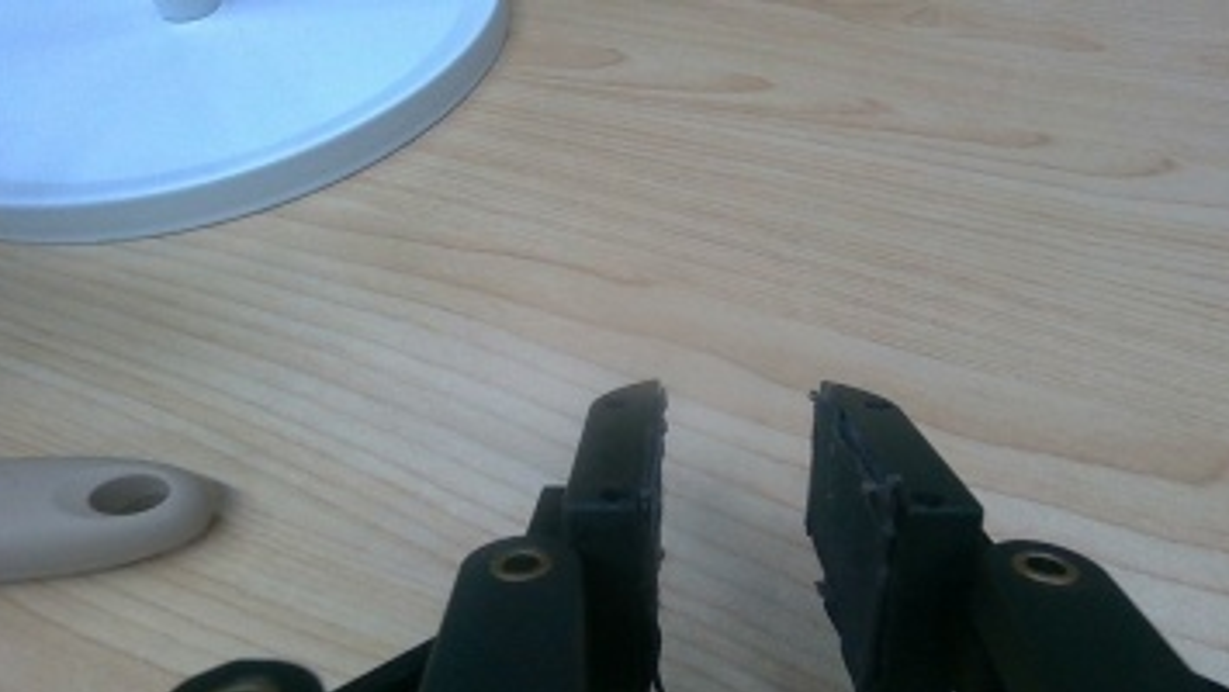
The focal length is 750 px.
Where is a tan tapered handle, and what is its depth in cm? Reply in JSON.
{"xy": [36, 517], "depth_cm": 13.3}
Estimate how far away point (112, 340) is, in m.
0.178
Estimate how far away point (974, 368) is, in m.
0.168
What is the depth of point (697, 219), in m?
0.197
